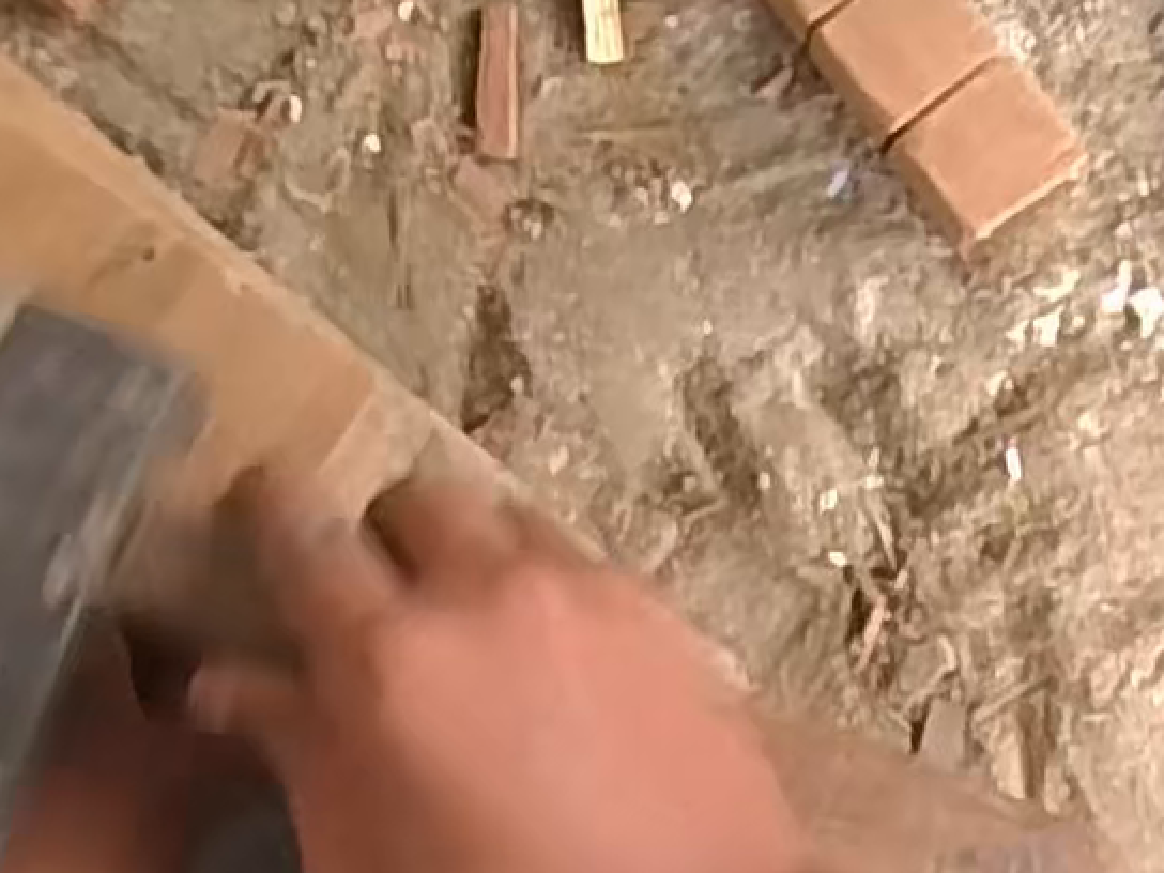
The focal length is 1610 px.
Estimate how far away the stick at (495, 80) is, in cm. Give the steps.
Endpoints: (497, 0), (497, 160)
Physical size ≈ 4.5 cm
Size in the image = 160 - 0 = 160 px
Depth = focal length · physical size / size in the image = 1610 · 4.5 / 160 = 45.3 cm
